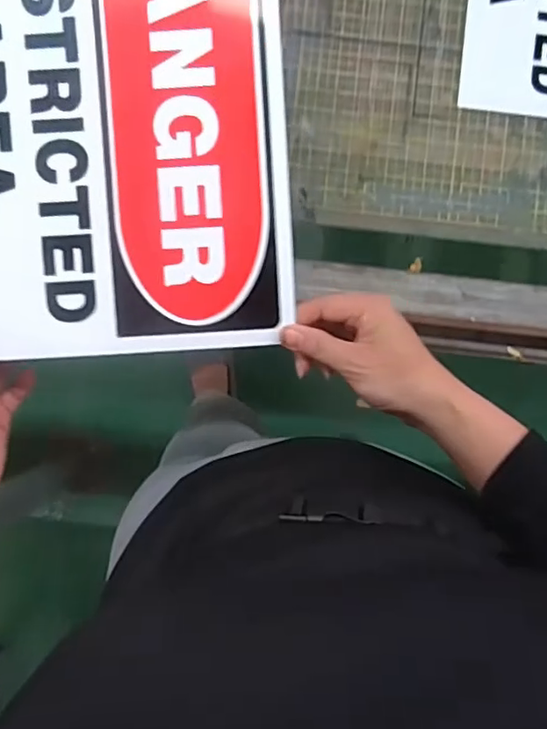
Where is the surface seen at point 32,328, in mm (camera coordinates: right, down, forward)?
(-172, -26, 424)

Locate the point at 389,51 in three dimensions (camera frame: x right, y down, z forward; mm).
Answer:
(120, -325, 611)

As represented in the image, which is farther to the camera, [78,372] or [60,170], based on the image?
[78,372]

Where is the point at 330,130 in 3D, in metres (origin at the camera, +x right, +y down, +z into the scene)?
(0.059, -0.243, 0.612)

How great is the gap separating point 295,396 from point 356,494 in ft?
2.202

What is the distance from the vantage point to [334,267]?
0.625 m

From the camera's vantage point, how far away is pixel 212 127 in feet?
1.361

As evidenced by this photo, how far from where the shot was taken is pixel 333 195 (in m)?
0.611

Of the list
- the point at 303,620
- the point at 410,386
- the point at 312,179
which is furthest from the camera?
the point at 312,179

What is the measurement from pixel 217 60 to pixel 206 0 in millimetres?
41

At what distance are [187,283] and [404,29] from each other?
39.8 cm

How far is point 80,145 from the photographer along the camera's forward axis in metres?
0.416

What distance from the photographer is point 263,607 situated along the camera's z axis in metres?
0.292

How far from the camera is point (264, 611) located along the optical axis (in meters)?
0.290

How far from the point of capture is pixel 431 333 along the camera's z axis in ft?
2.024

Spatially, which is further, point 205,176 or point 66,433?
point 66,433

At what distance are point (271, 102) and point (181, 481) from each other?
327 mm

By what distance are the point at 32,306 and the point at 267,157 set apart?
0.649 ft

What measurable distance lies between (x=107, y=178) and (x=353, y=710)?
356mm

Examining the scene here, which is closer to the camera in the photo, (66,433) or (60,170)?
(60,170)

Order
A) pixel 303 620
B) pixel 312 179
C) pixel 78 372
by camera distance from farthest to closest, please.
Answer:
pixel 78 372
pixel 312 179
pixel 303 620

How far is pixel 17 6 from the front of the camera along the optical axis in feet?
1.336

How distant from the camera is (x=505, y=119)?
61.5 cm
